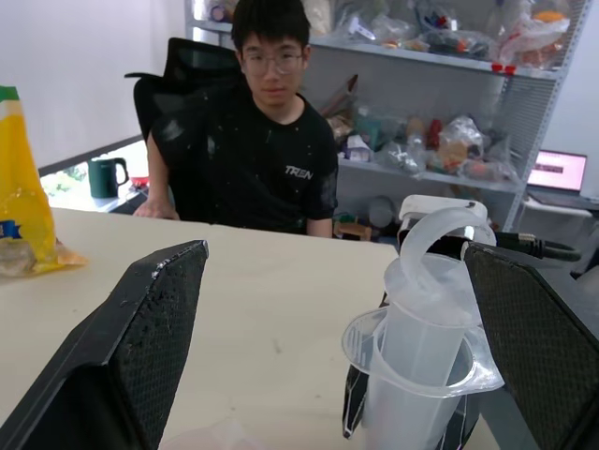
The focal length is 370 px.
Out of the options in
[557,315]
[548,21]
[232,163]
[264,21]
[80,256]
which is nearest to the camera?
[557,315]

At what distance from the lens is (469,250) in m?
0.10

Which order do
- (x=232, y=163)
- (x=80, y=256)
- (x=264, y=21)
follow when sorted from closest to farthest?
(x=80, y=256), (x=264, y=21), (x=232, y=163)

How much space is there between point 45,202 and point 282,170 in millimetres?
588

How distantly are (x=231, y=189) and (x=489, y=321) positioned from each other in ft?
3.10

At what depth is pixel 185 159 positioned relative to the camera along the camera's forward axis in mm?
981

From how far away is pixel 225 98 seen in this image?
935 mm

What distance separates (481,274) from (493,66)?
5.654ft

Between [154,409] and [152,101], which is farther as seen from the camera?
[152,101]

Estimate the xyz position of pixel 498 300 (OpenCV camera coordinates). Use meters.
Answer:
(0.046, 0.017, 0.086)

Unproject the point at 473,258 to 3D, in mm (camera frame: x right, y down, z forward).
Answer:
(46, 8, 99)

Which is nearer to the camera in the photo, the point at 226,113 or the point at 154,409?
the point at 154,409

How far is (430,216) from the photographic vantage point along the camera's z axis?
0.557 ft

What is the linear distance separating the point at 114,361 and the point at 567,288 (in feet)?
0.26

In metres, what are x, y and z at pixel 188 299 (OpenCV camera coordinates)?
(-0.026, 0.017, 0.086)

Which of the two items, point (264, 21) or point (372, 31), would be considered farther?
point (372, 31)

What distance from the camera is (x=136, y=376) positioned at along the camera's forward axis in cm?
6.2

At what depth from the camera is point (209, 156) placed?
3.160 feet

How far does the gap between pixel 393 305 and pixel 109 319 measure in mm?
144

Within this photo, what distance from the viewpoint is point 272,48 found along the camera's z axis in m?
0.82

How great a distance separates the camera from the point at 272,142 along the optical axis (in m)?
0.95

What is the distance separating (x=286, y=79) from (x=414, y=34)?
3.039 ft

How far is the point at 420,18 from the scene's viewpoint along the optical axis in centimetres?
150.6
